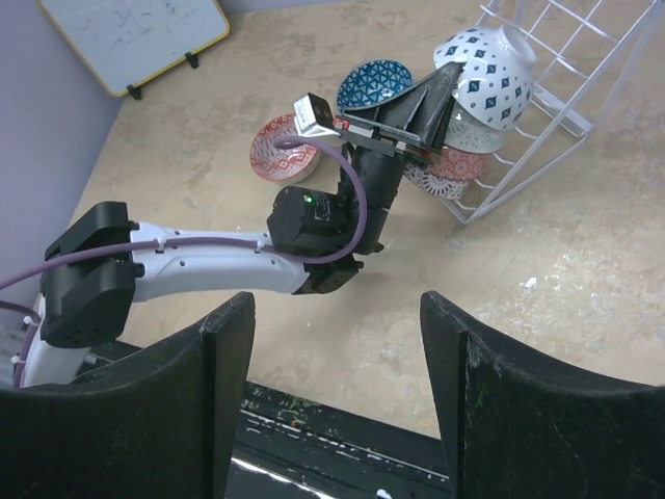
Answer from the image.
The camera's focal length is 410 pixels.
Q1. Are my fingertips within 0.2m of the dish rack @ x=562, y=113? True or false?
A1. false

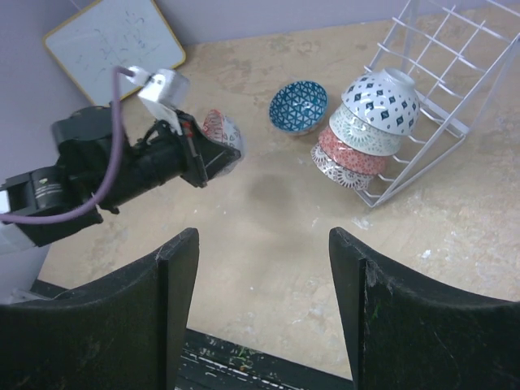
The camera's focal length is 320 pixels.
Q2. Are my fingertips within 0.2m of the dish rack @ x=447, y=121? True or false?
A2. false

